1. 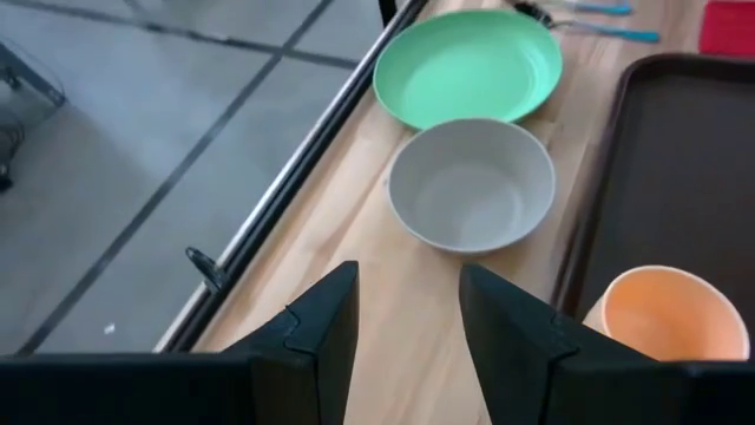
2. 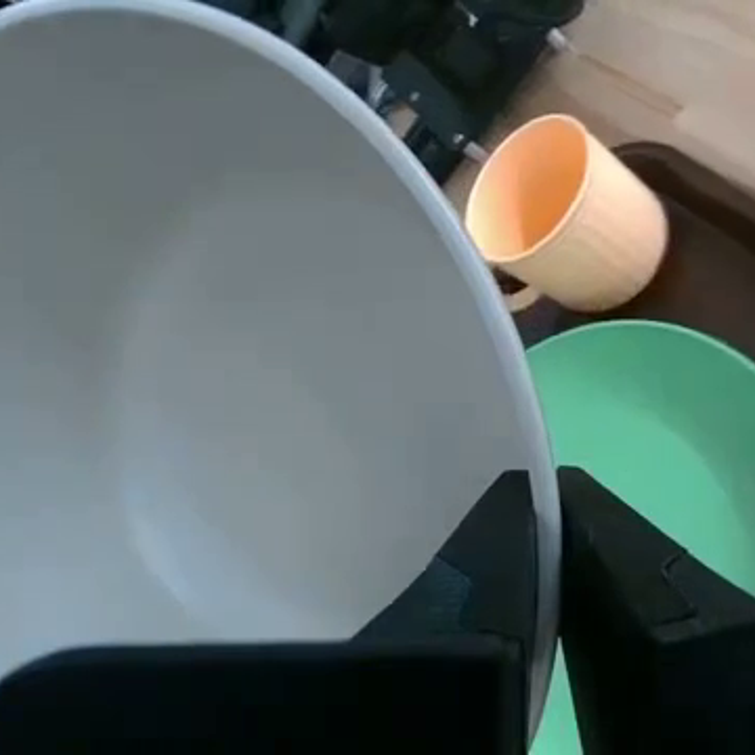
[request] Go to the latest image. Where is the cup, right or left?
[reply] right
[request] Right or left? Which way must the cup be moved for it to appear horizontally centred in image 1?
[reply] left
